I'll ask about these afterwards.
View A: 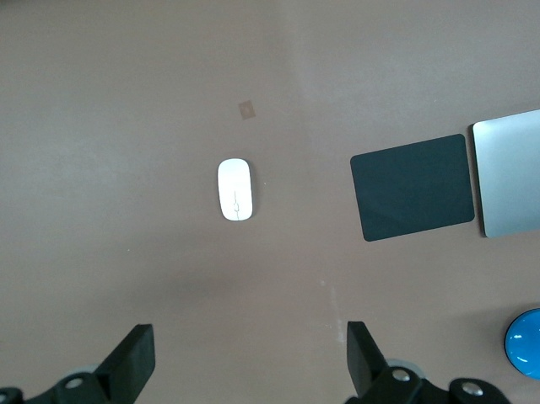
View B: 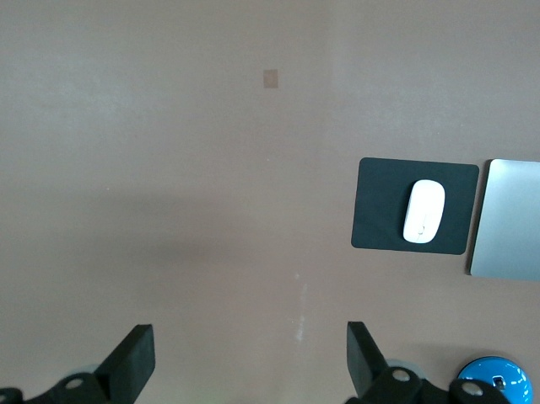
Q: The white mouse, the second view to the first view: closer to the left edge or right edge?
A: left edge
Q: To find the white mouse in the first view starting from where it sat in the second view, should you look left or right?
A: left
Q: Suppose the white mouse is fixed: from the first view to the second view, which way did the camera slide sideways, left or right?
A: left
